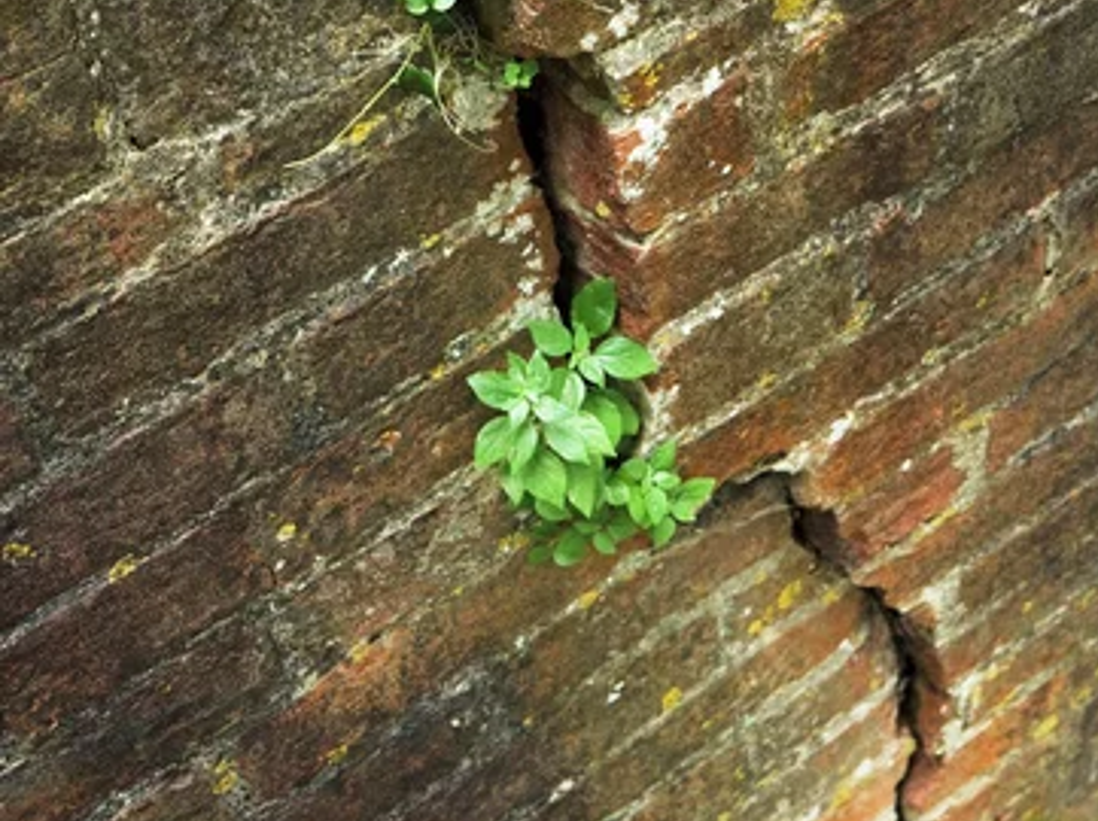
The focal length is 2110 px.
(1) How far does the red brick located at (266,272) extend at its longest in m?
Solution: 0.207 m
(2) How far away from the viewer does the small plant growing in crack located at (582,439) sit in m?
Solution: 0.903 m
